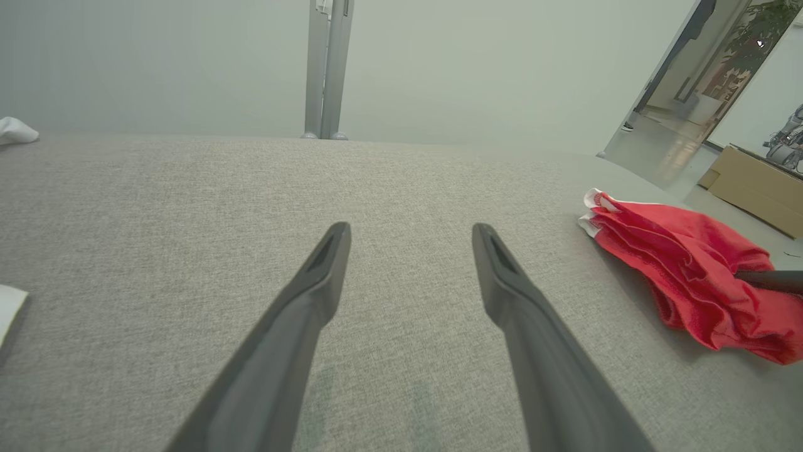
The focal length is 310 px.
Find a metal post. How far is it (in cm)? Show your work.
Location: (325, 69)
Edges: (306, 68), (345, 70)
Span in pixels = sqrt((345 - 306)**2 + (70 - 68)**2) = 39 px
Physical span ~ 7.3 cm
Depth = focal length * physical span / span in pixels = 310 * 7.3 / 39 = 58.0 cm
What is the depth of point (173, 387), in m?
0.127
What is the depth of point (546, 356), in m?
0.065
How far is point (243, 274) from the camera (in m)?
0.178
